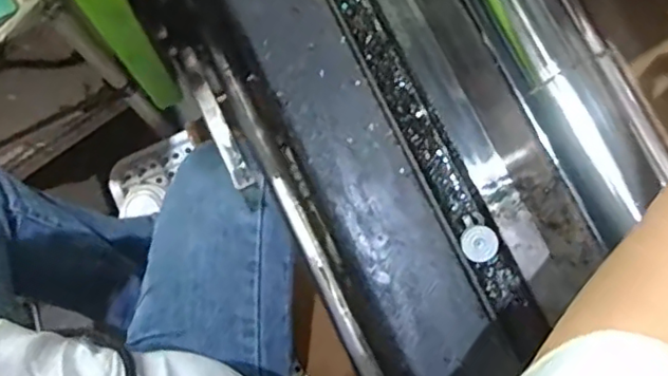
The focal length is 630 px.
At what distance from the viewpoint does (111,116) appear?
1404 mm

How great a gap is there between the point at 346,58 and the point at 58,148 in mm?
1019

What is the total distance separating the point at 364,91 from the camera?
56.9 cm

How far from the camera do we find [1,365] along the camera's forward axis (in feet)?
0.989

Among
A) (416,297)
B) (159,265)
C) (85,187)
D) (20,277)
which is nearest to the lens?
(416,297)

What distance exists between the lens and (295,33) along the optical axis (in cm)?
58.0

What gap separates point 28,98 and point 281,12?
0.481 meters

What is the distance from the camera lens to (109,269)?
31.55 inches

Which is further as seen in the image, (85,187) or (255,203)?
(85,187)

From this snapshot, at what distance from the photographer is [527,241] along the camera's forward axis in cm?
52.2

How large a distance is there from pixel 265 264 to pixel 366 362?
16.2cm

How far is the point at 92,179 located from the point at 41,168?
0.106m

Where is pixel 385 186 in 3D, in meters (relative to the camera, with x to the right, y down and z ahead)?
(0.045, -0.001, 0.553)

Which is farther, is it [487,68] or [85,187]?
[85,187]

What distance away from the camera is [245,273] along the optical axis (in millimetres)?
561

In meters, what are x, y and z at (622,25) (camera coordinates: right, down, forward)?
(0.376, -0.212, 0.829)

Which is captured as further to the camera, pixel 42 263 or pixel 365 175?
pixel 42 263

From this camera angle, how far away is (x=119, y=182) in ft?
3.530

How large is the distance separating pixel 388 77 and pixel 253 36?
0.430 ft

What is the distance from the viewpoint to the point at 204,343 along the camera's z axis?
0.555 meters

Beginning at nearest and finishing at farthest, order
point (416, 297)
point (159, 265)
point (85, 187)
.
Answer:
1. point (416, 297)
2. point (159, 265)
3. point (85, 187)

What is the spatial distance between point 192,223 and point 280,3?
0.711ft

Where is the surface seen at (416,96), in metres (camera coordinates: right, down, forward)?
(0.074, -0.082, 0.565)
